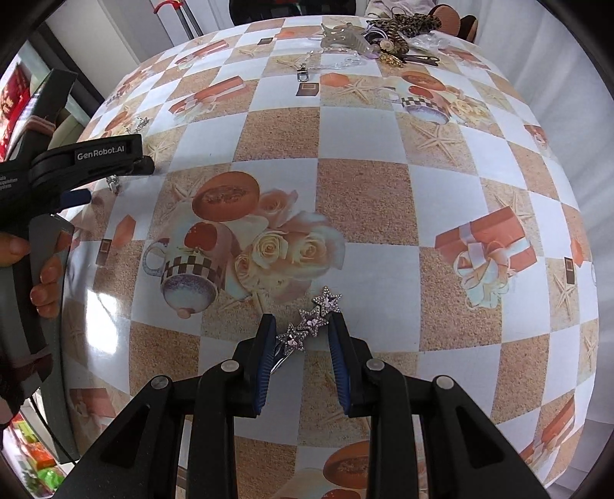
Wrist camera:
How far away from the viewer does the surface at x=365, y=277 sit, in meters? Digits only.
0.133
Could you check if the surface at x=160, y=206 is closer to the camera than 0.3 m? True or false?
True
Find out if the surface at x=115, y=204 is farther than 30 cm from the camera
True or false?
False
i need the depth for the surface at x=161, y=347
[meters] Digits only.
0.135
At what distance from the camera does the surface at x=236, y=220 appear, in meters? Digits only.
0.152
